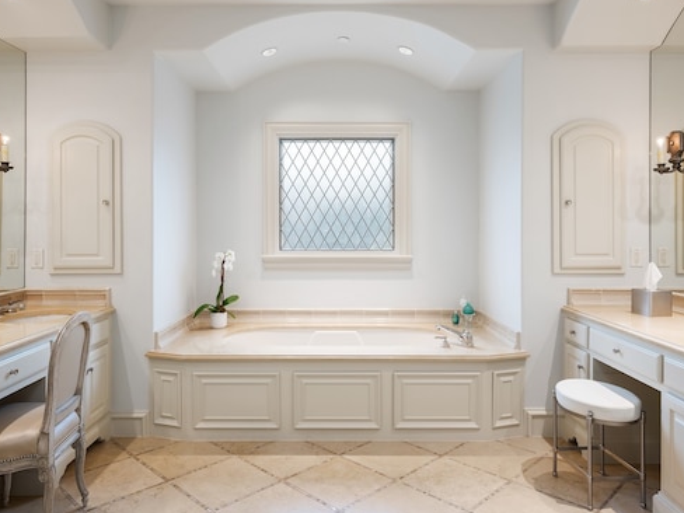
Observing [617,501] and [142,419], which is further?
[142,419]

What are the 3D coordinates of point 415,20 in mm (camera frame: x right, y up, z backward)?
(460, 1489, -2937)

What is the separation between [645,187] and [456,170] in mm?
1293

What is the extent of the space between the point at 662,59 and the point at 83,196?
3631 mm

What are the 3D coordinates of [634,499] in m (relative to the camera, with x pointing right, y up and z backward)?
(1.45, -1.21, -2.34)

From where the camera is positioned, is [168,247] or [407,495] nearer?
[407,495]

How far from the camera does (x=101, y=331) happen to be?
2.78m

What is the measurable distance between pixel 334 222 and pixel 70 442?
246cm

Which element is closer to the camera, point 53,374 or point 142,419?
point 53,374

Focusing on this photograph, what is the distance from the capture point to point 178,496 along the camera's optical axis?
7.38ft

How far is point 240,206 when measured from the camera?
3.74 metres

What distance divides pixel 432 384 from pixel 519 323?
0.72m

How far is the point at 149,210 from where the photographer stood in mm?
2904

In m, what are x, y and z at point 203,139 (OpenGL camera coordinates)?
(-1.13, 0.95, -3.71)

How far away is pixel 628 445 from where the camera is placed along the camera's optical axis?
9.10 ft

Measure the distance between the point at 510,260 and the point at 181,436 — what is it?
8.04 ft

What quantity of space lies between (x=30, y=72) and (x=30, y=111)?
250 millimetres

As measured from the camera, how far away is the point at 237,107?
146 inches

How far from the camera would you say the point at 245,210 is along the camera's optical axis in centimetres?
375

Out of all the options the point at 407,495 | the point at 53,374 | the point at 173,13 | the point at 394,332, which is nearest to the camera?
the point at 53,374

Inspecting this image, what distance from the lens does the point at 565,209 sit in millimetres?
3020

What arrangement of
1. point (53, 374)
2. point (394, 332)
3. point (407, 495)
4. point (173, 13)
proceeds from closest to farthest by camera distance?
point (53, 374) → point (407, 495) → point (173, 13) → point (394, 332)

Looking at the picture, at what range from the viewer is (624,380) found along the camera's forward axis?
8.96ft
